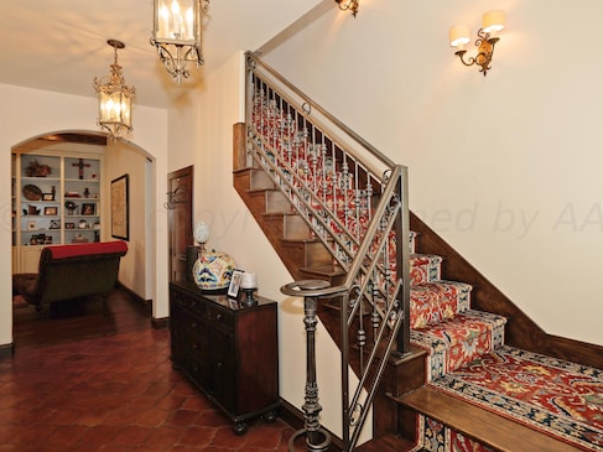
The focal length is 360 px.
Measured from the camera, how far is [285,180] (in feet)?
9.42

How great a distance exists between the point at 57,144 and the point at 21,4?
259 inches

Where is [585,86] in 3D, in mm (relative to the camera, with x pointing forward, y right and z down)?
(2113, 1727, -853)

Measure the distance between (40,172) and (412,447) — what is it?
9.24 m

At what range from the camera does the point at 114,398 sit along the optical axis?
3.13m

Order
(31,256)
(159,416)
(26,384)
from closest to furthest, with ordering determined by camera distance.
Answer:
(159,416) → (26,384) → (31,256)

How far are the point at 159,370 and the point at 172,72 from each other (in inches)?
118

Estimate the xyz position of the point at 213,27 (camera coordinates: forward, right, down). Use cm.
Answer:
(290, -71, -161)

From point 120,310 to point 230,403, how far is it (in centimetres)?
427

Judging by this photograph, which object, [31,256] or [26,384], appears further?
[31,256]

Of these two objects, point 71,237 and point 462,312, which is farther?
point 71,237

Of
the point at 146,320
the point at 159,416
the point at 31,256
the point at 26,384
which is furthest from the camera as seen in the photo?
the point at 31,256

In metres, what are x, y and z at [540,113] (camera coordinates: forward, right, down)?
(2.31, 1.59, -0.75)

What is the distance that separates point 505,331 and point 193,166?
3.56 m

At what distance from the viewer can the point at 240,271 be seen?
3.03m

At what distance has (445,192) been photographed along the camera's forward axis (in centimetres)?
289

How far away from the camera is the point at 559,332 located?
91.1 inches

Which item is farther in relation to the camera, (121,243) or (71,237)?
(71,237)

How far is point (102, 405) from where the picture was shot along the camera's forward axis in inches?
118

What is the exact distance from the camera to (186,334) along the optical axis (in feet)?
10.9

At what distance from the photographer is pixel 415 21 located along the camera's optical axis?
9.87ft

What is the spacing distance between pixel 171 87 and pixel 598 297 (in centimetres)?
448

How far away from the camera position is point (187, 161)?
447 centimetres
